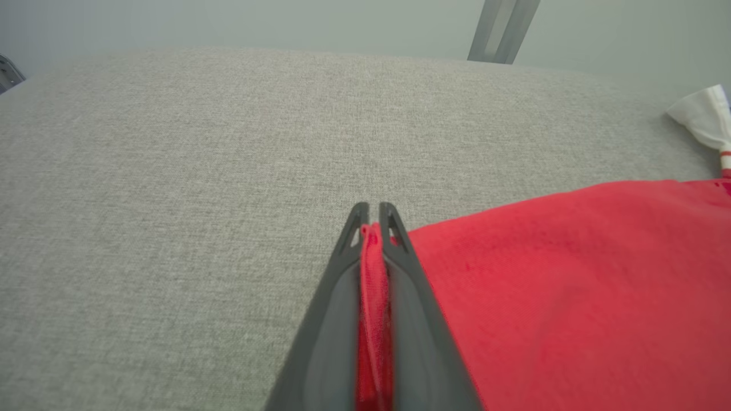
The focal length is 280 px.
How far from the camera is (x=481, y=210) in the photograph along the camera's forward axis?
0.466 feet

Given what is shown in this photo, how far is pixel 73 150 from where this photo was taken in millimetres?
161

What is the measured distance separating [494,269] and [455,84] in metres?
0.17

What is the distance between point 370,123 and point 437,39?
45.1cm

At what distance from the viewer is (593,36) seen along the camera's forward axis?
520 mm

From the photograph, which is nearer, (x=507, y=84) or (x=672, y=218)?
(x=672, y=218)

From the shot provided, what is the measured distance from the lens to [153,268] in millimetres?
115

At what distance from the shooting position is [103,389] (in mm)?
88

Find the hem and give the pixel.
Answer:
(374,320)

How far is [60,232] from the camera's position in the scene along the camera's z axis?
12.5cm

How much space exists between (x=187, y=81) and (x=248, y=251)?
17.4cm

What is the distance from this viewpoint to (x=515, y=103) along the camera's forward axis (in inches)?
8.45

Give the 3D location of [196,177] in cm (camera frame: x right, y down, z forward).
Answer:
(-9.1, -0.9, 14.8)

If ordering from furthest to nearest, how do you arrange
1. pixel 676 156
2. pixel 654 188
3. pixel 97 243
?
1. pixel 676 156
2. pixel 654 188
3. pixel 97 243

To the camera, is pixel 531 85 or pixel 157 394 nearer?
pixel 157 394

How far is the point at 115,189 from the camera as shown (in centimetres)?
14.2

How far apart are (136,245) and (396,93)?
0.616 feet

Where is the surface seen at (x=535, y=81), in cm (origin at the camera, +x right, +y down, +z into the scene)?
(15.3, -10.2, 24.7)
